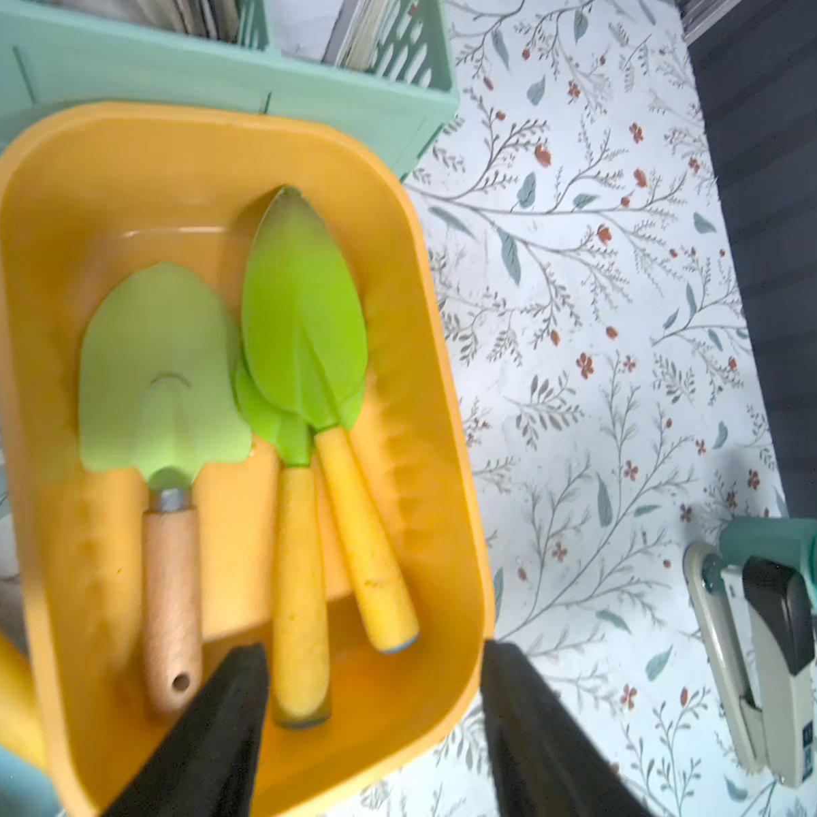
Is the shovel seen at 161,423 left or right of the robot hand? left
